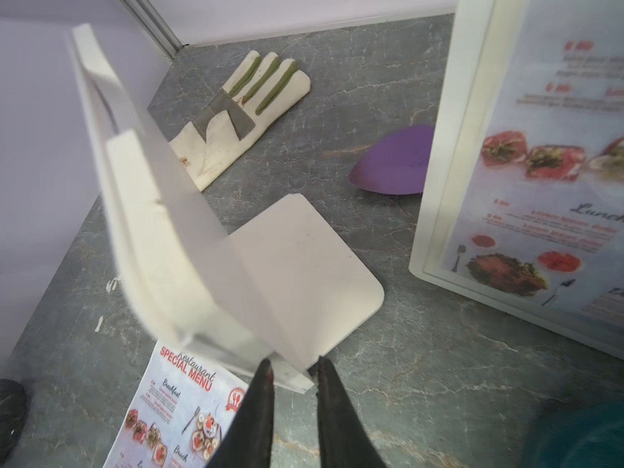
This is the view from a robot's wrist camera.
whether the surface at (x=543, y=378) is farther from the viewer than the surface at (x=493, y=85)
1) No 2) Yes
2)
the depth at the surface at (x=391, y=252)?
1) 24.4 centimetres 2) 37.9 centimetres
1)
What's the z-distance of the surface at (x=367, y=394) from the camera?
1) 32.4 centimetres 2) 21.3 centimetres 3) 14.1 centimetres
2)
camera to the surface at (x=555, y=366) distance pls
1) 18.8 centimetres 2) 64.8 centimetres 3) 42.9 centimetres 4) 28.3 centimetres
1)
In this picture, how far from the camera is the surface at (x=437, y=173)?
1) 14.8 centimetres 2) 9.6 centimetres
1)
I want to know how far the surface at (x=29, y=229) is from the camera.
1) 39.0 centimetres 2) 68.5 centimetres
1)
